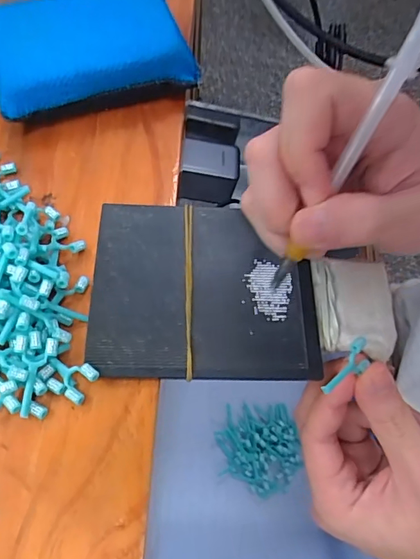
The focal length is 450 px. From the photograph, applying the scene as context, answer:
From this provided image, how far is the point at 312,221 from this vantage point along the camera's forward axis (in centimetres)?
17.7

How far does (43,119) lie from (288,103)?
16.0 cm

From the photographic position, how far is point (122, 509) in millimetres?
178

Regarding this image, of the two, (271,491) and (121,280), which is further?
(271,491)

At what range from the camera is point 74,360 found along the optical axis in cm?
20.9

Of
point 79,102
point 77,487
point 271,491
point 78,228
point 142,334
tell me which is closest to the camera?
point 77,487

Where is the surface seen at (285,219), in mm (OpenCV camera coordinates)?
(31, -25, 188)

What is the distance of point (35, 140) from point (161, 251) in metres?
0.108

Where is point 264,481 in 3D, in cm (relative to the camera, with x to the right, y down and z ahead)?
(5.2, 19.0, 41.6)

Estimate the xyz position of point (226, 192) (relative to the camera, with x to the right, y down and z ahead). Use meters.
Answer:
(0.019, -0.103, 0.549)

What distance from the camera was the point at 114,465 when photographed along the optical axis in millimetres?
185

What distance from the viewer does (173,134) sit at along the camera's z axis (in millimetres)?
273

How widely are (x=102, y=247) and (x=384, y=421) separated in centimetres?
15.9

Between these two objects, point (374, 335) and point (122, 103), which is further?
point (122, 103)

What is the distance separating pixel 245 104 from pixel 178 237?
55.89 inches

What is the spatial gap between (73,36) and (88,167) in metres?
0.073

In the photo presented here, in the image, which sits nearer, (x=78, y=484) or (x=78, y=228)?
(x=78, y=484)

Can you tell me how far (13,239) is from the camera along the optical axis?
0.208 m

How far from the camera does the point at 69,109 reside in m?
0.266

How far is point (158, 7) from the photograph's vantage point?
0.284 metres

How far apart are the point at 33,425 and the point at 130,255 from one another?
9.1cm

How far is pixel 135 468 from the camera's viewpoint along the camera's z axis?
185 mm

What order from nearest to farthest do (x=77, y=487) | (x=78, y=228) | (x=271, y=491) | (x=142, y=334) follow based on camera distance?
(x=77, y=487)
(x=142, y=334)
(x=78, y=228)
(x=271, y=491)
